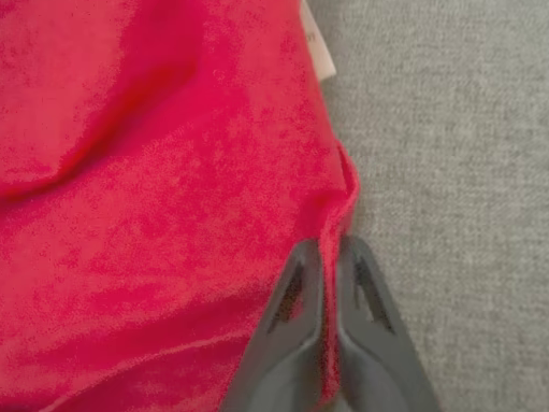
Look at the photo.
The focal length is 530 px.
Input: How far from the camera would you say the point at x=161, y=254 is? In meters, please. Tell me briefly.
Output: Close to 0.108 m.
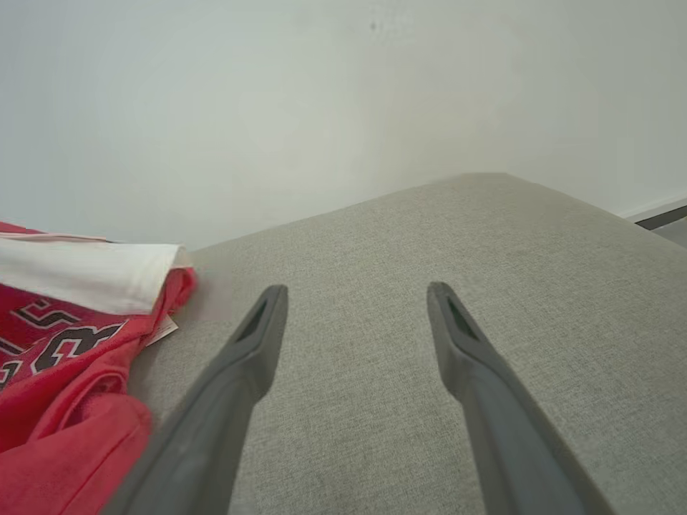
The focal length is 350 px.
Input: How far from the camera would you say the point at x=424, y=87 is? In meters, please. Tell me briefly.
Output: Close to 0.540 m.
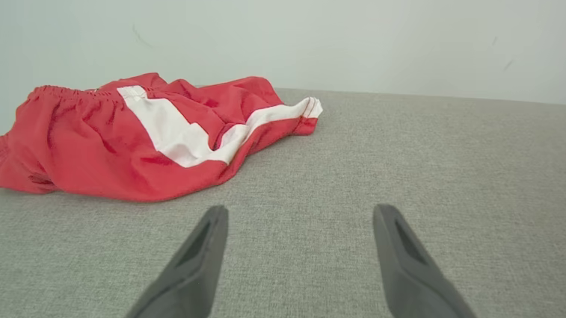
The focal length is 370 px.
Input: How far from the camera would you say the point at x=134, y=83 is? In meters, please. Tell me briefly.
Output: Close to 0.372 m.
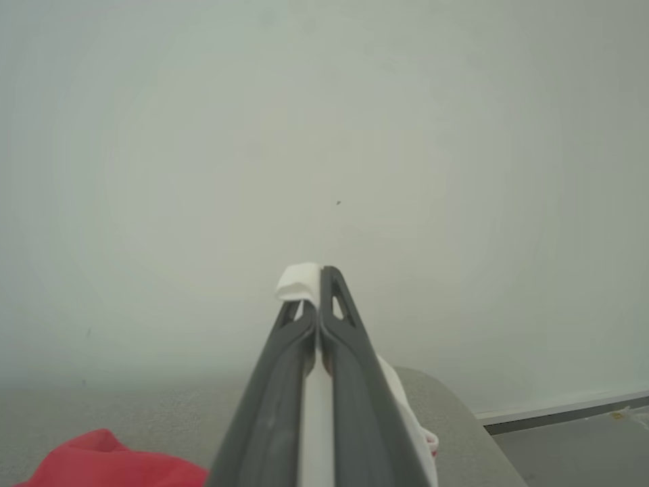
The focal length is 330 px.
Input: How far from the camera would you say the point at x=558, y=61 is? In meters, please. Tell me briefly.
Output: Close to 0.467 m.
